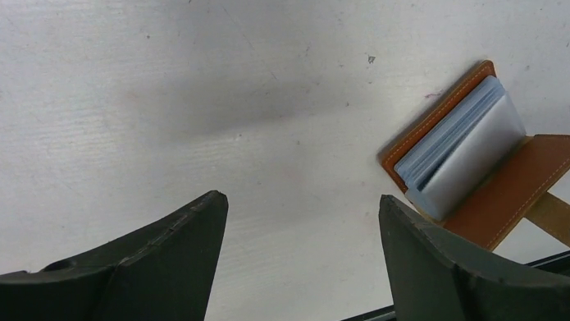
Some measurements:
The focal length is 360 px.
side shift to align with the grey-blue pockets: Right 4.0 inches.
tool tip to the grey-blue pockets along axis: 3.1 inches.
